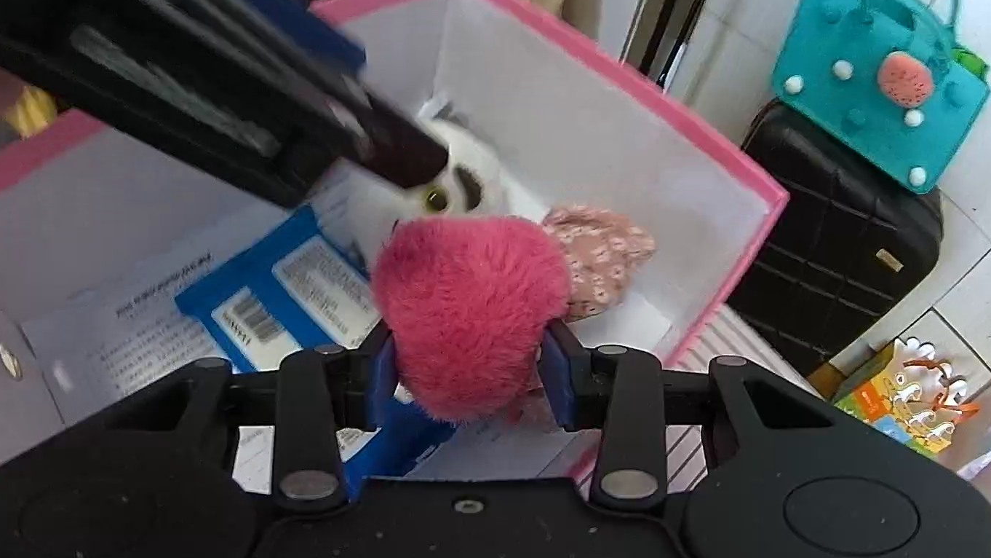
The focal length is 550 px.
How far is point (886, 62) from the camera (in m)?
0.502
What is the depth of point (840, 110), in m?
0.607
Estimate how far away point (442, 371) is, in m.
0.128
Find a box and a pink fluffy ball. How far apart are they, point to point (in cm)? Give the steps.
Box: at (54, 218), depth: about 18.1 cm
Pink fluffy ball: at (466, 291), depth: about 13.2 cm
Gap in the image plane: about 17.4 cm
Depth gap = 18.1 - 13.2 = 4.9 cm
Distance = sqrt(gap in the image plane^2 + depth gap^2) = sqrt(17.4^2 + 4.9^2) = 18.1 cm
